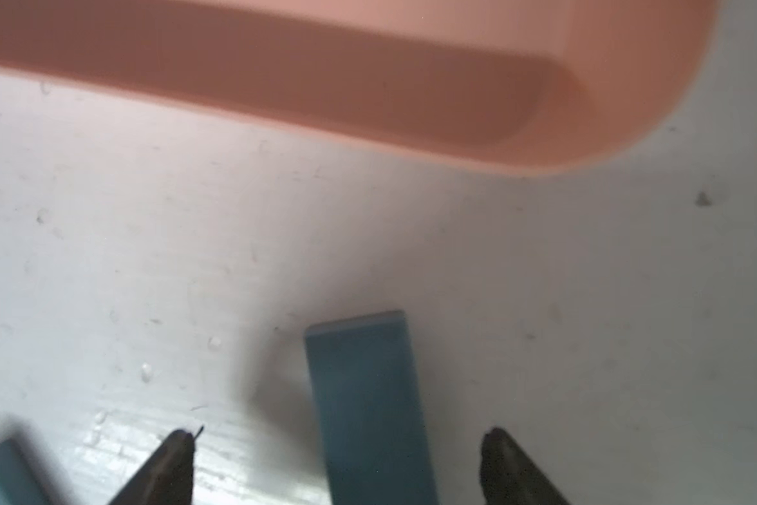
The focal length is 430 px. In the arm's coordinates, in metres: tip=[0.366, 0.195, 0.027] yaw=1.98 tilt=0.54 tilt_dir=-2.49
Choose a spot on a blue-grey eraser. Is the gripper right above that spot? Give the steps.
Blue-grey eraser: pixel (369, 419)
Where the gripper would land: (345, 439)
Error right in the picture: about 0.005 m
Error up in the picture: about 0.004 m
Picture right, in the arm's axes = (cos(yaw), sin(yaw)) = (cos(1.98), sin(1.98)) = (-0.398, 0.917)
Picture up, in the arm's axes = (-sin(yaw), cos(yaw)) = (-0.917, -0.398)
Move = error right * picture right + error up * picture up = 0.005 * (-0.398, 0.917) + 0.004 * (-0.917, -0.398) = (-0.006, 0.003) m
Goal = tip + move = (0.366, 0.195) + (-0.006, 0.003) = (0.360, 0.198) m
Distance to move = sqrt((-0.006)^2 + 0.003^2) = 0.007 m
Lined up (within 0.02 m)? 0.007 < 0.02, so yes
